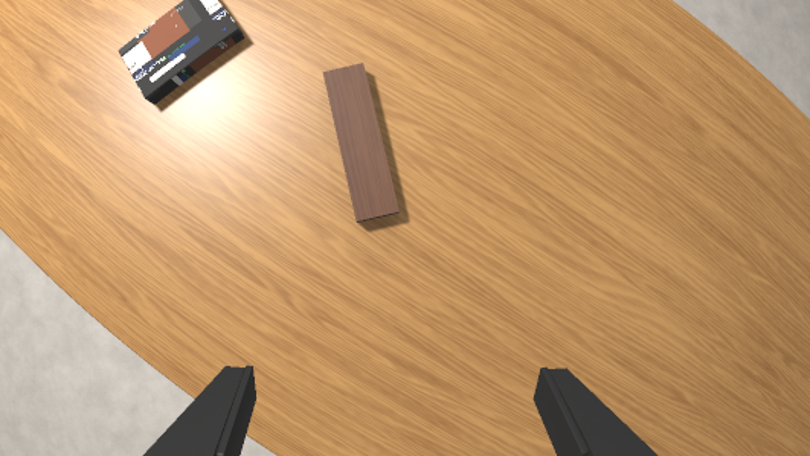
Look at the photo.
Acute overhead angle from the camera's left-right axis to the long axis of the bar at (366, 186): 77 degrees
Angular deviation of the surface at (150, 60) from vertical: 90 degrees
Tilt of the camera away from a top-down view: 4 degrees
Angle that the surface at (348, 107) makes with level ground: 0 degrees
